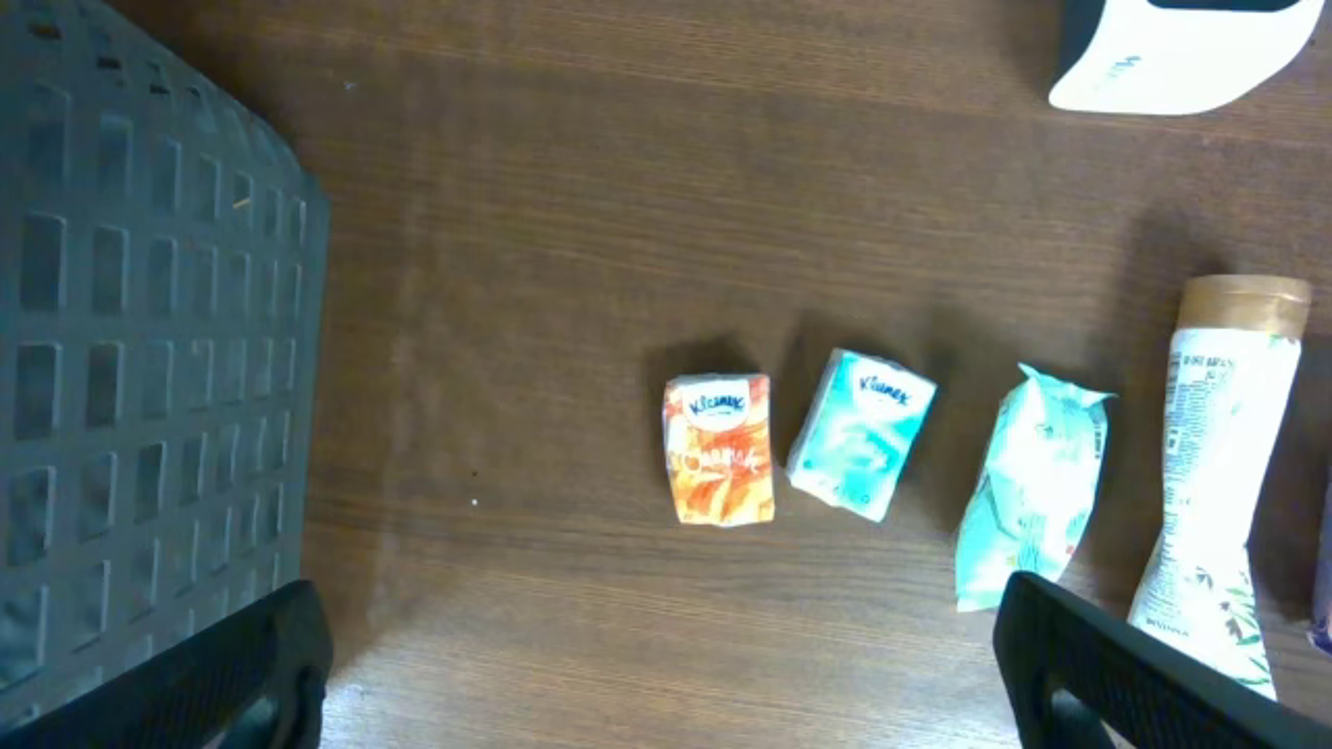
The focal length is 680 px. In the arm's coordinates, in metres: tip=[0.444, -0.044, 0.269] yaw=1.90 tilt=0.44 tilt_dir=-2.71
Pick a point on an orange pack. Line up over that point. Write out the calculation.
Orange pack: at (714, 412)
Where the gripper would land: (689, 431)
Offset right in the image ≈ 0.013 m
Offset up in the image ≈ 0.009 m
Image right, in the arm's axes = (cos(yaw), sin(yaw)) = (cos(1.90), sin(1.90)) = (-0.323, 0.946)
Image up, in the arm's axes = (-sin(yaw), cos(yaw)) = (-0.946, -0.323)
Move = offset right × image right + offset up × image up = 0.013 × (-0.323, 0.946) + 0.009 × (-0.946, -0.323) = (-0.013, 0.009) m
Goal = tip + move = (0.444, -0.044) + (-0.013, 0.009) = (0.431, -0.035) m
Length of the move = √((-0.013)² + 0.009²) = 0.016 m
Lined up before moving (within 0.02 m)? 0.016 < 0.02, so yes
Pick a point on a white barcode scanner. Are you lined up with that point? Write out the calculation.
White barcode scanner: at (1158, 55)
Where the gripper would land: (689, 431)
Offset right in the image ≈ 0.208 m
Offset up in the image ≈ 0.176 m
Image right, in the arm's axes = (cos(yaw), sin(yaw)) = (cos(1.90), sin(1.90)) = (-0.323, 0.946)
Image up, in the arm's axes = (-sin(yaw), cos(yaw)) = (-0.946, -0.323)
Move = offset right × image right + offset up × image up = 0.208 × (-0.323, 0.946) + 0.176 × (-0.946, -0.323) = (-0.234, 0.140) m
Goal = tip + move = (0.444, -0.044) + (-0.234, 0.140) = (0.210, 0.096) m
Length of the move = √((-0.234)² + 0.140²) = 0.273 m
Lined up (within 0.02 m)? 0.273 ≥ 0.02, so no
